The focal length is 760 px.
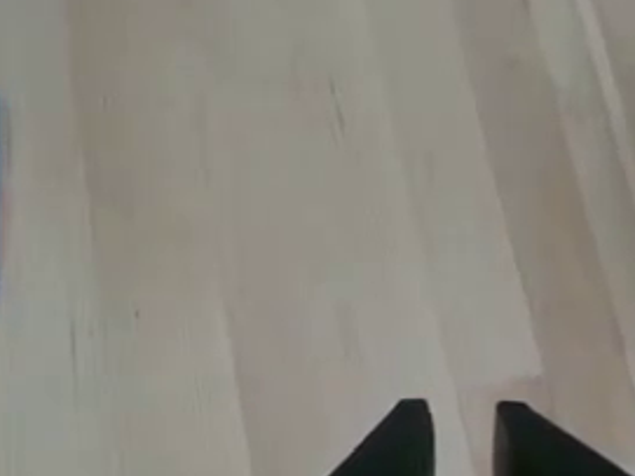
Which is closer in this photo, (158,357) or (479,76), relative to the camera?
(158,357)

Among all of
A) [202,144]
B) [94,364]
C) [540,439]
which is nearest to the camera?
[540,439]

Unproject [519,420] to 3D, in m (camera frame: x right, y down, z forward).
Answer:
(0.026, 0.023, 0.094)

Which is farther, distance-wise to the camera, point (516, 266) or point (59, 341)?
point (516, 266)

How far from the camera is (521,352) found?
34.1 centimetres

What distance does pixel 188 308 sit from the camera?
12.19 inches

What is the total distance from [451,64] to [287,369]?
0.600 feet

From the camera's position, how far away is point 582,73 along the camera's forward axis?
416 mm

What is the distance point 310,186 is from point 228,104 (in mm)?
51

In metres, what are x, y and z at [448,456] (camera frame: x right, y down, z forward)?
(0.056, 0.092, 0.313)

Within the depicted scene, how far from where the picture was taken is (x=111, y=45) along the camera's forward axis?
346 mm

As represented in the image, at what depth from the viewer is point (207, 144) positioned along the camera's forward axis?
340 mm

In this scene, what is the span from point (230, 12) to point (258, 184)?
3.44 inches

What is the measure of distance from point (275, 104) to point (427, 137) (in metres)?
0.075

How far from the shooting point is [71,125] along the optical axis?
327mm

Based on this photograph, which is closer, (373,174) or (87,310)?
(87,310)

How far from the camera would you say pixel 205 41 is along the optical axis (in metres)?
0.359

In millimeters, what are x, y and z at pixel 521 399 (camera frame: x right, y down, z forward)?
(92, 73, 332)

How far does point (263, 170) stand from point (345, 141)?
0.043m

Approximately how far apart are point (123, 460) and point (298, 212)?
4.96 inches

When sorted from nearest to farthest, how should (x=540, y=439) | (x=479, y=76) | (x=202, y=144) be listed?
1. (x=540, y=439)
2. (x=202, y=144)
3. (x=479, y=76)

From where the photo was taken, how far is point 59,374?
0.946 ft

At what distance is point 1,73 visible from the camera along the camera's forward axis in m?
0.328
